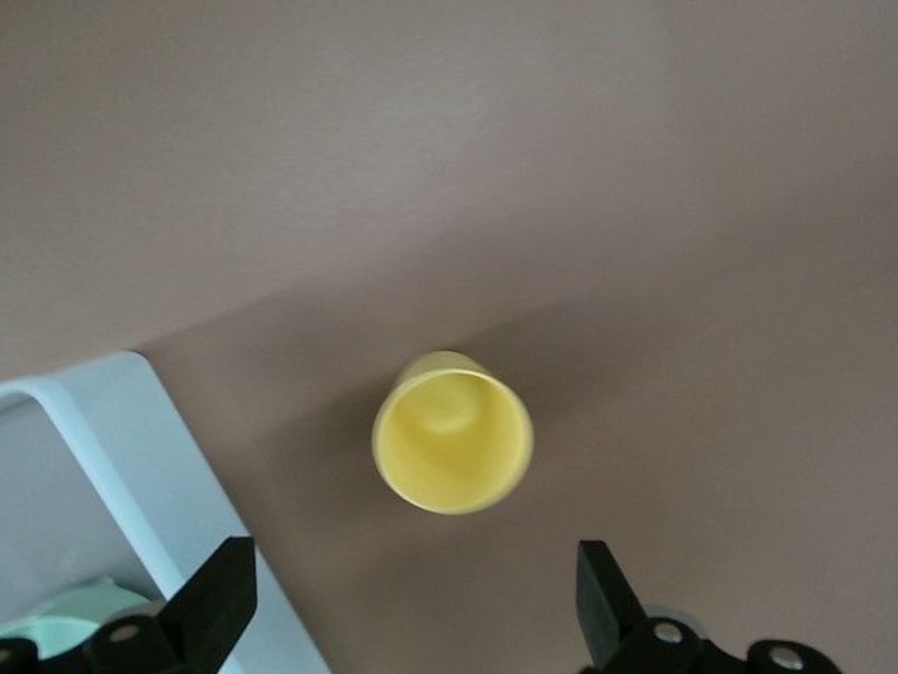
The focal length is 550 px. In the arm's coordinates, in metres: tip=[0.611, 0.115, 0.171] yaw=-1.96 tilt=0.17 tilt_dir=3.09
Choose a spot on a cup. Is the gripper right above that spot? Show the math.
Cup: at (453, 431)
Where the gripper would land: (419, 369)
Gap right in the image ≈ 0.020 m
Gap up in the image ≈ -0.040 m
Image right, in the arm's axes = (cos(yaw), sin(yaw)) = (cos(-1.96), sin(-1.96)) = (-0.379, -0.925)
Image up, in the arm's axes = (-sin(yaw), cos(yaw)) = (0.925, -0.379)
Move = gap right × image right + gap up × image up = 0.020 × (-0.379, -0.925) + (-0.040) × (0.925, -0.379) = (-0.045, -0.003) m
New position = tip + move = (0.611, 0.115) + (-0.045, -0.003) = (0.566, 0.112) m
Distance to move = √((-0.045)² + (-0.003)²) = 0.045 m
Lined up (within 0.02 m)? 0.045 ≥ 0.02, so no
